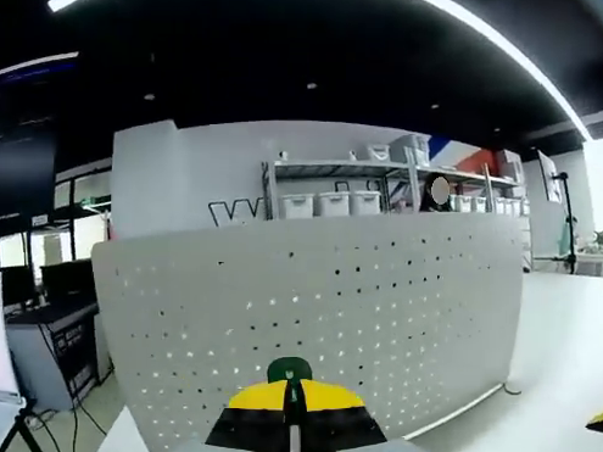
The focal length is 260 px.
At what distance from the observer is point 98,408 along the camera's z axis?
1147 millimetres

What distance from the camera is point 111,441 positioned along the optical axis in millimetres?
256

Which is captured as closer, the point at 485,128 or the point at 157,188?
the point at 157,188

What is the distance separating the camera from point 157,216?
2.415 m

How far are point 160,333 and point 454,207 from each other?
331.4 cm

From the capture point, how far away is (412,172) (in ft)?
8.507

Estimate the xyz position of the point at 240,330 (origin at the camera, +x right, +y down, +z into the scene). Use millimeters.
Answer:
(-68, 116, 265)

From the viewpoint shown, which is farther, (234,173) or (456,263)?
(234,173)

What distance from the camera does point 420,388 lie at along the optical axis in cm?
30.8

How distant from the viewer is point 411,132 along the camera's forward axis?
3.455 m

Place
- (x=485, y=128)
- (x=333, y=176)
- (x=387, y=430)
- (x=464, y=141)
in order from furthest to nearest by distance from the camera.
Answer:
(x=464, y=141)
(x=485, y=128)
(x=333, y=176)
(x=387, y=430)

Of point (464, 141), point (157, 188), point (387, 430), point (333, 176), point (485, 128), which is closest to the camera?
point (387, 430)

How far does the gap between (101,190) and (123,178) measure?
0.757m

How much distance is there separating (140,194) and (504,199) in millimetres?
4741

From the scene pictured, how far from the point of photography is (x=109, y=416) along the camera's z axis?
1.107m

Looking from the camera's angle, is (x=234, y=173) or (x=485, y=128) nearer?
(x=234, y=173)

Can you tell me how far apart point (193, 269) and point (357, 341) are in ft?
0.703

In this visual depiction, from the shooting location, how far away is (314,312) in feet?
0.930

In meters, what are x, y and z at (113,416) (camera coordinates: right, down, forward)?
(-1.400, 1.353, 1.125)

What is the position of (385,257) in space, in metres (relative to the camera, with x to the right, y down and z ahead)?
(0.104, 0.037, 0.307)

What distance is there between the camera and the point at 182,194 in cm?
254.2

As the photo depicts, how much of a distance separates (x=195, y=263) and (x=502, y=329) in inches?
21.19

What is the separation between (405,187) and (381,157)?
732 millimetres
